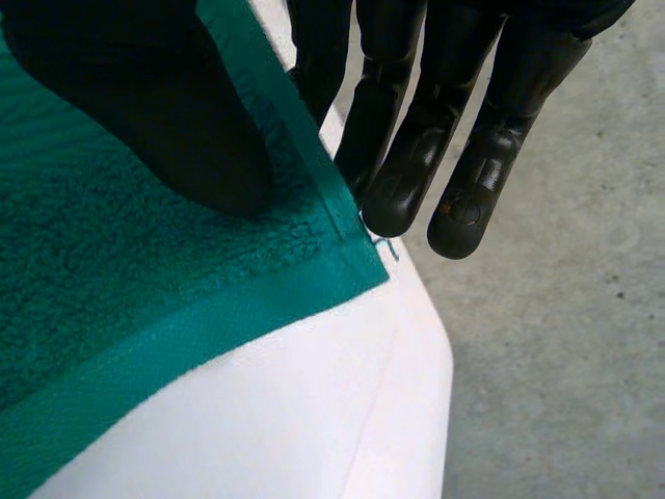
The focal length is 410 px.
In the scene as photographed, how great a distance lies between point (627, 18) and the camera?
392 mm

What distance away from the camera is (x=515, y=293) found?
1.698ft

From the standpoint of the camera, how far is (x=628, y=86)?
41.0cm

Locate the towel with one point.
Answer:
(104, 301)

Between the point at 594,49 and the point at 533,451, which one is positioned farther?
the point at 533,451

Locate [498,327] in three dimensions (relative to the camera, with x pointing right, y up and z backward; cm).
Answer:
(22.4, -10.9, -54.1)

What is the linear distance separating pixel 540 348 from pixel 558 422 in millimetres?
119

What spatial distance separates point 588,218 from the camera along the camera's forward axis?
46.2 cm

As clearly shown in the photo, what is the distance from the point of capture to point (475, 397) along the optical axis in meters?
0.588

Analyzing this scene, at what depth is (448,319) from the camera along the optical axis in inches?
22.08

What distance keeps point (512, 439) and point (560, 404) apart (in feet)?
0.298

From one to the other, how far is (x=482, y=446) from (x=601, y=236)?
35.6 cm

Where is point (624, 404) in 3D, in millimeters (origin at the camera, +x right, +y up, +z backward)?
(380, -204, -520)

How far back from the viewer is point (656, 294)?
0.465 meters

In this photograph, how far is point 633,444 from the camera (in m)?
0.535

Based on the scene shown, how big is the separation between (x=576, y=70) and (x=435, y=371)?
353 millimetres
